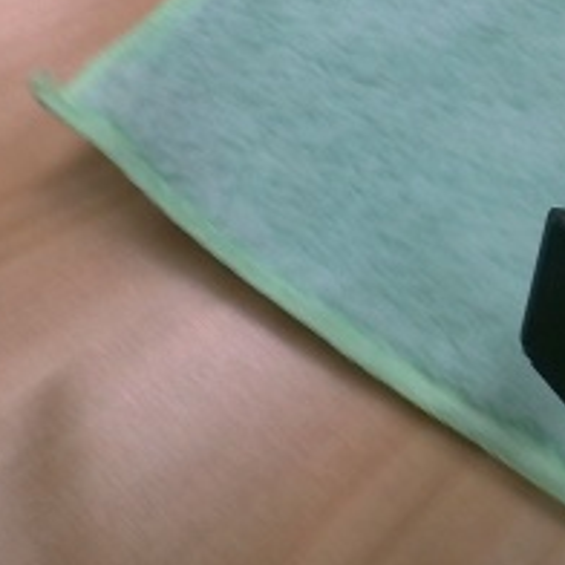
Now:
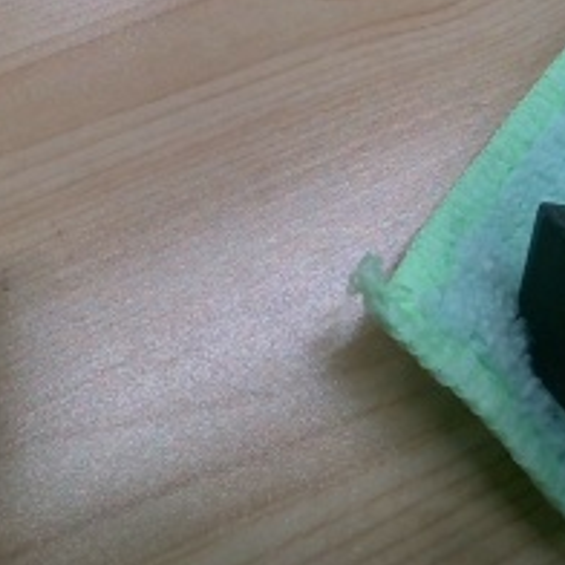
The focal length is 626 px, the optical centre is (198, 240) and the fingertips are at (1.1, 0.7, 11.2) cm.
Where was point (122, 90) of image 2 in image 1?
out of view
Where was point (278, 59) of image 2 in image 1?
[15, 7]
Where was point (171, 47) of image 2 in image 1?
out of view
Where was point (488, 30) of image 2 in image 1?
out of view
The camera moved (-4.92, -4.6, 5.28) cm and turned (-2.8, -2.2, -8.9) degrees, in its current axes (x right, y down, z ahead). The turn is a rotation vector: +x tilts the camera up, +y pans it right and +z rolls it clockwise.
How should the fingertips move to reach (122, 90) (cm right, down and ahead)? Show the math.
Same point in image 1: out of view, so can't triangulate
Depth by eye ≈ 11.8 cm
Right of the camera = (x − centre x) × depth / focal length = (122 − 198) × 11.8 / 626 = -1.4 cm
Down from the camera = (y − centre y) × depth / focal length = (90 − 240) × 11.8 / 626 = -2.8 cm
Offset = (right, down, depth) − fingertips = (-1.4, -2.8, 11.8) − (1.1, 0.7, 11.2) = (-2.5, -3.5, 0.6) cm
Between the fingers? no
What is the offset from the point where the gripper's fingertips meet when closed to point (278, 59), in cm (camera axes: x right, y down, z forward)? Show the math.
Same point in image 1: (15, 7)
Lens distortion: small
Without the rotation = (15, 7) rotated by (2.8, 2.2, 8.9) degrees = (78, -50)
Disparity in x = 78 − 278 = -200 px
Pixels from centre = 78 − 198 = -120 px
Depth = (focal length × move right − pixels from centre × move ahead) / disparity = (626 × (-4.92) − (-120) × 5.28) / (-200) = (-3079.92 − (-633.6)) / (-200) = -2446.32 / (-200) = 12.2 cm
Right of the camera = (x − centre x) × depth / focal length = (278 − 198) × 12.2 / 626 = 1.6 cm
Down from the camera = (y − centre y) × depth / focal length = (59 − 240) × 12.2 / 626 = -3.5 cm
Offset = (right, down, depth) − fingertips = (1.6, -3.5, 12.2) − (1.1, 0.7, 11.2) = (0.5, -4.2, 1.0) cm
Between the fingers? no
